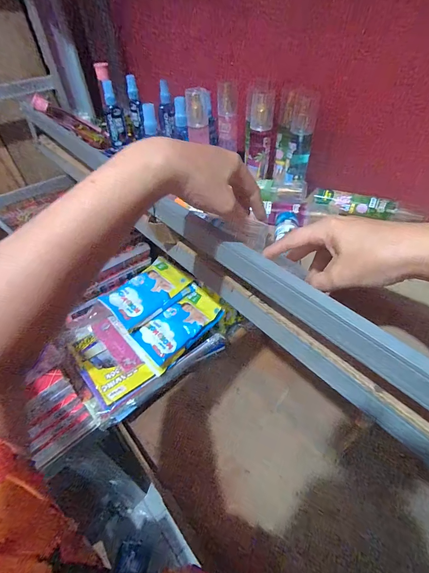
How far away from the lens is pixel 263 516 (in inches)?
21.36

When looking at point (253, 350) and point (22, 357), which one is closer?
point (22, 357)

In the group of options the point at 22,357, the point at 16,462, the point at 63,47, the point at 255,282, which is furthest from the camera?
the point at 63,47

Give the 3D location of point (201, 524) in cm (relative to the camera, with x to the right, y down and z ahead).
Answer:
(-2.6, 45.0, 53.5)

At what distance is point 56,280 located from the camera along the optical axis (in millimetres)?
201

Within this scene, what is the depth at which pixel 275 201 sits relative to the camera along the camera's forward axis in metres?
0.476

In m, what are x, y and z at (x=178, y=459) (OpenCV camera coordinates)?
(-0.077, 0.372, 0.606)

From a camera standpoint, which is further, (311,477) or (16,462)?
(311,477)

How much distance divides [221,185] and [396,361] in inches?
7.93

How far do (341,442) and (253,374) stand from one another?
0.245 m

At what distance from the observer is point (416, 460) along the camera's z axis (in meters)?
0.573

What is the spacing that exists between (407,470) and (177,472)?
46.9cm

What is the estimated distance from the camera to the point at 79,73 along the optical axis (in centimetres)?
76.9

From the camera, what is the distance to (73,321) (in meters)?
0.706

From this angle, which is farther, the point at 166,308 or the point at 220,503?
the point at 166,308

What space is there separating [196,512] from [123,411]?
0.793ft

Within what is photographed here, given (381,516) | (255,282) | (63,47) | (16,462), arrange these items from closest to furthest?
(16,462), (255,282), (381,516), (63,47)

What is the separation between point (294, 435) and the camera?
0.647 metres

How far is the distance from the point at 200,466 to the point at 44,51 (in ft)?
3.581

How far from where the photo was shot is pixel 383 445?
609 millimetres

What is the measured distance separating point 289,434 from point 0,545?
600mm

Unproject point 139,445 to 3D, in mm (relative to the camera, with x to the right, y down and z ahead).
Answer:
(-163, 344, 611)

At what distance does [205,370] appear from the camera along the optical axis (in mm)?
759
